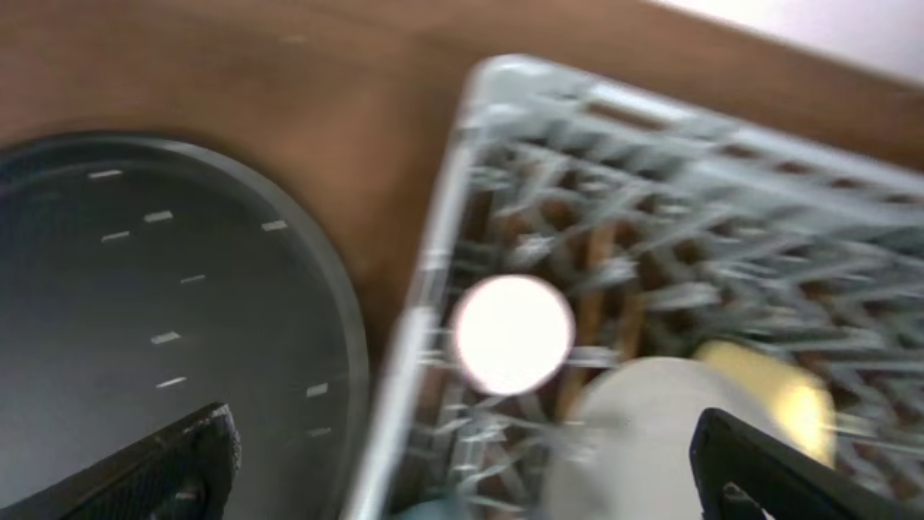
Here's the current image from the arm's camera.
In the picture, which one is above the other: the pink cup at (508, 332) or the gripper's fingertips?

The pink cup at (508, 332)

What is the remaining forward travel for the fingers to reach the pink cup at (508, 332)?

Approximately 0.137 metres

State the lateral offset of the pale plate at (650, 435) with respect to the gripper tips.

Right 0.116 metres

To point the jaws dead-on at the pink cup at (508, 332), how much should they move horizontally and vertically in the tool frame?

Right 0.026 metres and down 0.067 metres

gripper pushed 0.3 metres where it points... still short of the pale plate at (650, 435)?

No

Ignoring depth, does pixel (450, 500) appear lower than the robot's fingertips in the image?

Yes

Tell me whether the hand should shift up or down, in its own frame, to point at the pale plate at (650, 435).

Down

